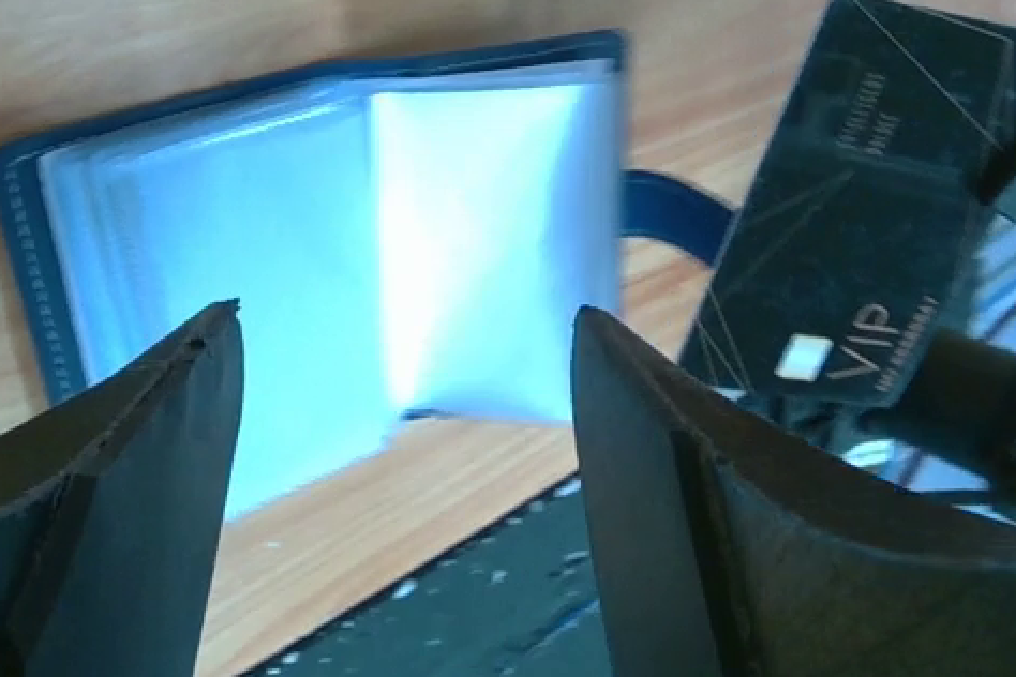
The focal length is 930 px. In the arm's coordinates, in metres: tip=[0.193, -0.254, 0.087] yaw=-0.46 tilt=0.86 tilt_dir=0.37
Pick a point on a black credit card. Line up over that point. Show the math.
Black credit card: pixel (860, 208)
Where the gripper would land: (206, 219)
Gap right in the picture ≈ 0.089 m
Gap up in the picture ≈ 0.011 m
Picture right, in the arm's axes = (cos(yaw), sin(yaw)) = (cos(-0.46), sin(-0.46)) = (0.896, -0.444)
Picture up, in the arm's axes = (-sin(yaw), cos(yaw)) = (0.444, 0.896)
Move = gap right * picture right + gap up * picture up = 0.089 * (0.896, -0.444) + 0.011 * (0.444, 0.896) = (0.085, -0.030) m
Target = tip + move = (0.193, -0.254) + (0.085, -0.030) = (0.278, -0.284) m
Length of the move = sqrt(0.085^2 + (-0.030)^2) = 0.090 m
Lined up already (within 0.02 m)? 0.090 >= 0.02, so no
